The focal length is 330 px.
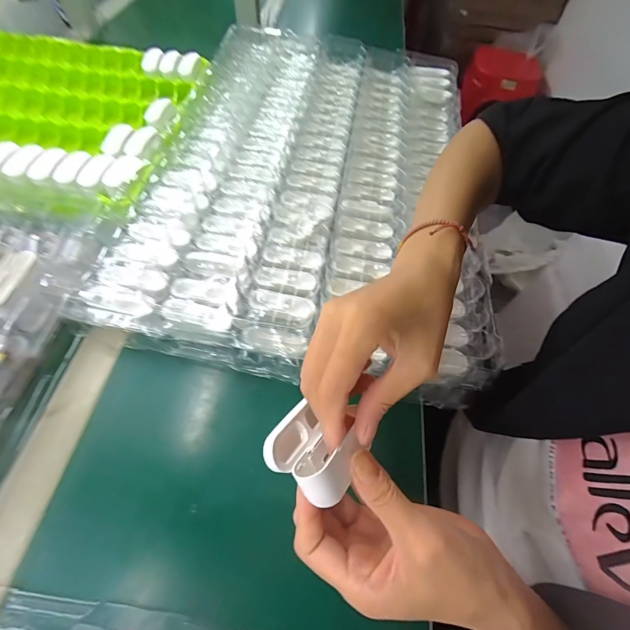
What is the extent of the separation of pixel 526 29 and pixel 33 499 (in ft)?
7.36

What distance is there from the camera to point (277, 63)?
557 mm

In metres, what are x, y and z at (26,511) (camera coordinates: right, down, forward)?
(-0.223, 0.152, 0.255)

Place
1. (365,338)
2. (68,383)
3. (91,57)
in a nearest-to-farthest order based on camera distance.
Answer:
1. (365,338)
2. (68,383)
3. (91,57)

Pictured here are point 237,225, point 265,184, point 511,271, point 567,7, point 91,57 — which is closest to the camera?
point 237,225

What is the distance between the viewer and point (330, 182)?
428 mm

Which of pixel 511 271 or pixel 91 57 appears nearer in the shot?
pixel 91 57

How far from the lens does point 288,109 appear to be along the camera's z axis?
1.637 feet

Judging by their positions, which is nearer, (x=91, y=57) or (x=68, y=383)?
(x=68, y=383)

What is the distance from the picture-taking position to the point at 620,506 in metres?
0.21

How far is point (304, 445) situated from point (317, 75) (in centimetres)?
58.5

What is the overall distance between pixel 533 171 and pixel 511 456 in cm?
26.1

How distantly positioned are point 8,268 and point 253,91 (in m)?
0.40

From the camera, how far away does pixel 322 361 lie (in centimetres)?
19.1

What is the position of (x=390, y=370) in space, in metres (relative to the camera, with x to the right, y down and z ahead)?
(0.045, 0.033, 0.197)

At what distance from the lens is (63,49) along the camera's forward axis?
0.58m

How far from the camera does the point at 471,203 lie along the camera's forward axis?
0.31 metres

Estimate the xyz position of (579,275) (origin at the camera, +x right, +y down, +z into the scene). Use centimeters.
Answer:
(68.5, -10.2, 85.4)

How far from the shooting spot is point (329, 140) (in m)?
0.47

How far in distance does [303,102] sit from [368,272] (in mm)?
323

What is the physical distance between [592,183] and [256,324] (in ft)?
0.92

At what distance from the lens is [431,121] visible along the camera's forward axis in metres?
0.52

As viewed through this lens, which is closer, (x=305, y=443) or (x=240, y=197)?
(x=305, y=443)
